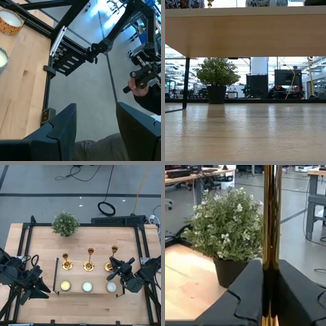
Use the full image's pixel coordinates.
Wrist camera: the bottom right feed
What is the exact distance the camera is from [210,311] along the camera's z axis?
0.209 ft

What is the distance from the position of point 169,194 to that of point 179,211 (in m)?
1.103

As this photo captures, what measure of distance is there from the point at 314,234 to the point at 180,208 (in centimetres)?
242.9

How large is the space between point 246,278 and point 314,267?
8.257ft

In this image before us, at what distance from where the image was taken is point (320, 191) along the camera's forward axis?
3082 mm

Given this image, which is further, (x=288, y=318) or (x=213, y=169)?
(x=213, y=169)

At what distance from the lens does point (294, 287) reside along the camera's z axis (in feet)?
0.254

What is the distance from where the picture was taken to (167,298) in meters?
0.541

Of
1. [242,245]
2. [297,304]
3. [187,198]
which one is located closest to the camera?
[297,304]

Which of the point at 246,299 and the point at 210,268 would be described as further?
the point at 210,268

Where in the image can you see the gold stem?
(271, 181)

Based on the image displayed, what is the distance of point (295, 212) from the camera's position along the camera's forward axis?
414.7 cm

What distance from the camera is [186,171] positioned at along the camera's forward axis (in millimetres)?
2843

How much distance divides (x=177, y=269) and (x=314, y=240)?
2.675 m

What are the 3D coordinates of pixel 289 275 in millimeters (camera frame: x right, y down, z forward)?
(15, 10, 88)

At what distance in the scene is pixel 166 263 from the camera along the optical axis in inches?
27.17

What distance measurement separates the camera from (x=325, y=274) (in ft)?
7.785

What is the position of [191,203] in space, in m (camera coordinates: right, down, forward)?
(-1.060, -0.825, 4.709)
